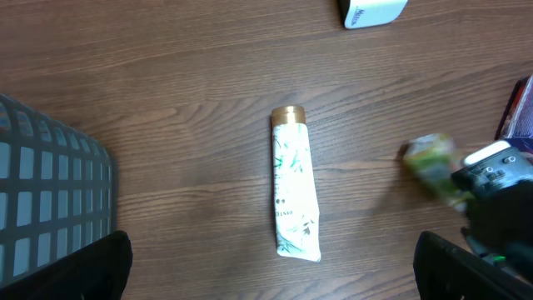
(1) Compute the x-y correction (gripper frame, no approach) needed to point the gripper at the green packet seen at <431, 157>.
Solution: Right: 215 millimetres, then down: 91 millimetres.
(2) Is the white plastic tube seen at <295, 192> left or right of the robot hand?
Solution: Right.
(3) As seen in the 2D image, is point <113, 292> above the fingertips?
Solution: No.
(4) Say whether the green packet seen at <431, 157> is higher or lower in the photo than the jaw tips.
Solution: Higher.
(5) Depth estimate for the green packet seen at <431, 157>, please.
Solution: 352 millimetres.
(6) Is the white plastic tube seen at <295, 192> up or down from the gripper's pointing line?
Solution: Down.
